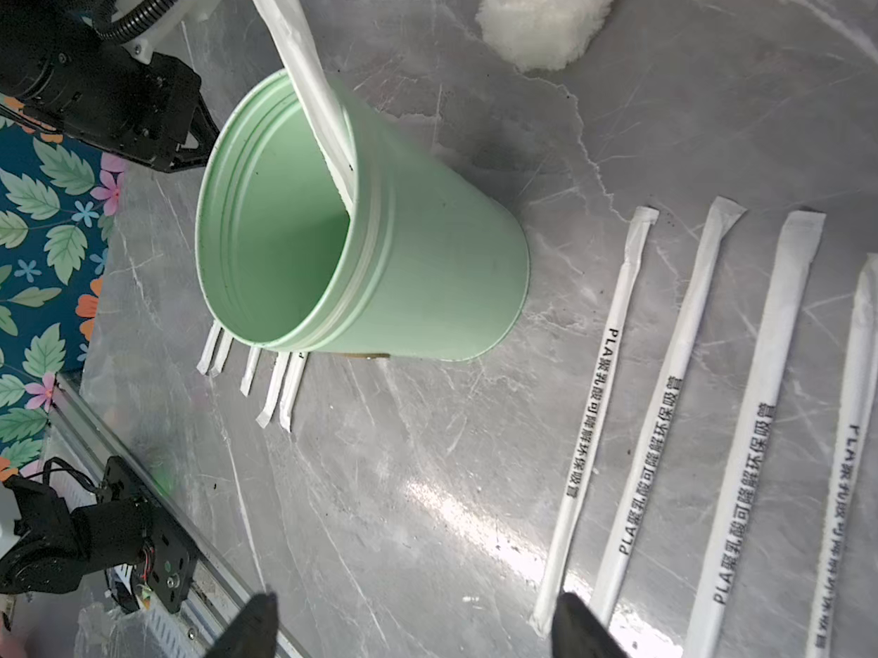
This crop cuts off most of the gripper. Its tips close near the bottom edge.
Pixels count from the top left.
the storage container at (380,261) offset from the fingertips along pointing direction ... 11.2 centimetres
end effector lateral offset to the storage container at (380,261) ... left by 0.8 centimetres
Vertical end effector aim correction toward the storage container at (380,261) (wrist cam) ... up
